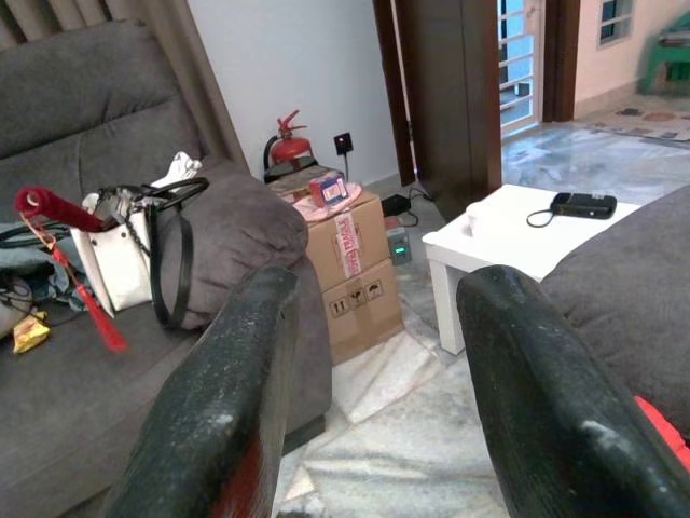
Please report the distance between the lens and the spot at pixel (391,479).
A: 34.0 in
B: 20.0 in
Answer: A
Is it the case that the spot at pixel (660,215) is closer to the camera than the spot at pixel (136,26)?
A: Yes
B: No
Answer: A
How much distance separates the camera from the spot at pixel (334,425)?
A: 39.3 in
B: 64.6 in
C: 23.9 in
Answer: A
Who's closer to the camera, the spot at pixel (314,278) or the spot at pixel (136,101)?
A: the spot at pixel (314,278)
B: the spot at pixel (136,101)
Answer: A
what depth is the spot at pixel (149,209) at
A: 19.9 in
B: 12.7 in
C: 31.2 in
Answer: C
